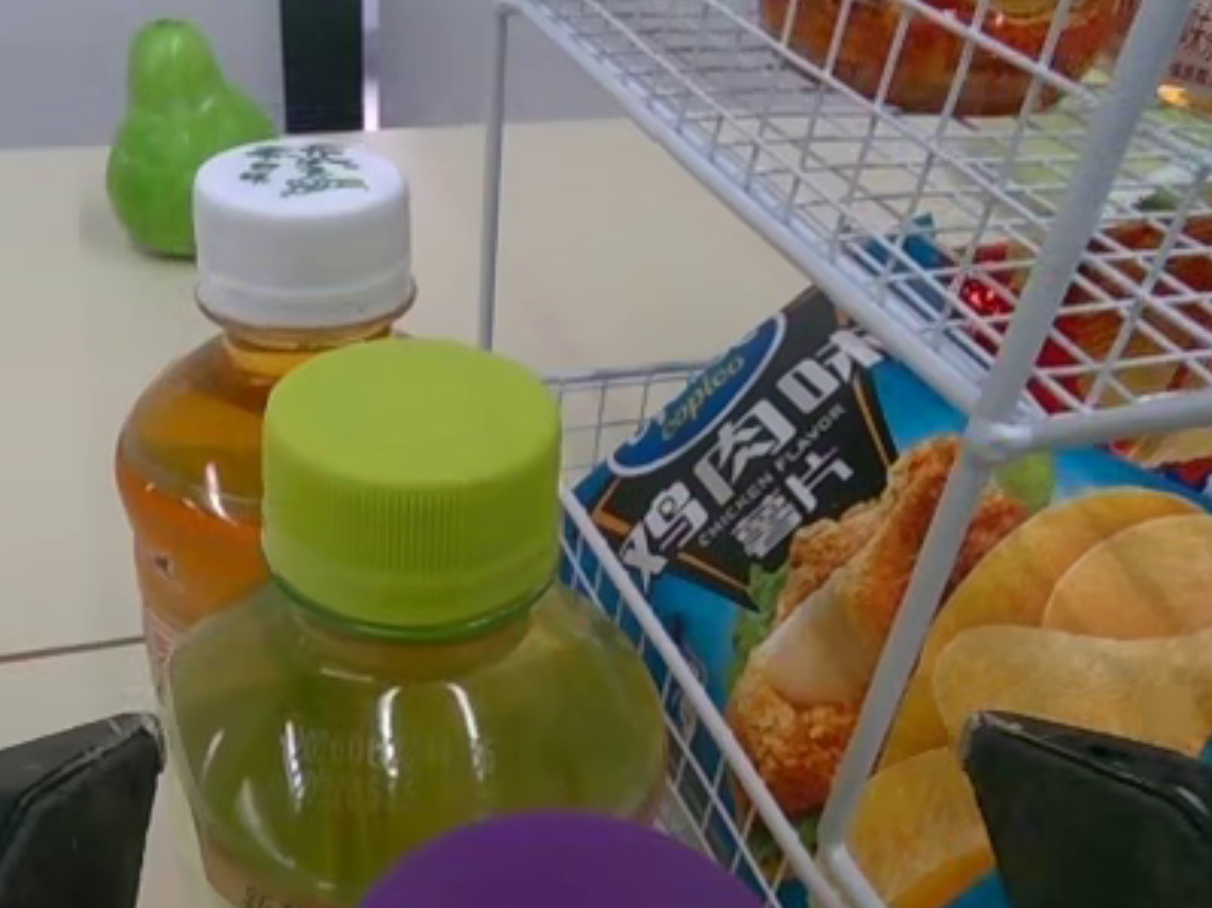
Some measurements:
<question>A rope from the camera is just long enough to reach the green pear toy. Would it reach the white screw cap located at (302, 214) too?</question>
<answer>Yes.</answer>
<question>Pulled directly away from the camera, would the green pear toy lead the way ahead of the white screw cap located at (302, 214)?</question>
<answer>Yes.</answer>
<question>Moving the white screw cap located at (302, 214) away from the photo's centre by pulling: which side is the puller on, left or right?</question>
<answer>Left.</answer>
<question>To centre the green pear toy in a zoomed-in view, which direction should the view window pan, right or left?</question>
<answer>Left.</answer>
